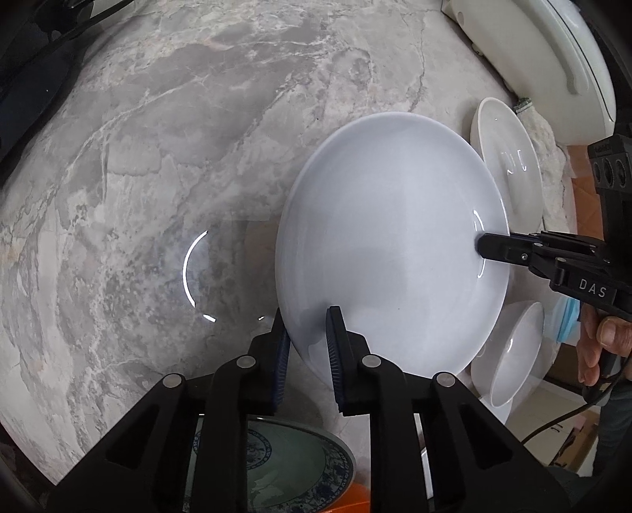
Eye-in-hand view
| more distant: pixel (303,233) or pixel (430,390) | Pixel (303,233) |
| pixel (491,203) z distance from camera | 13.8 cm |
| distant one of pixel (280,367), pixel (138,179) | Pixel (138,179) |
| depth at pixel (125,118) | 11.0 cm |
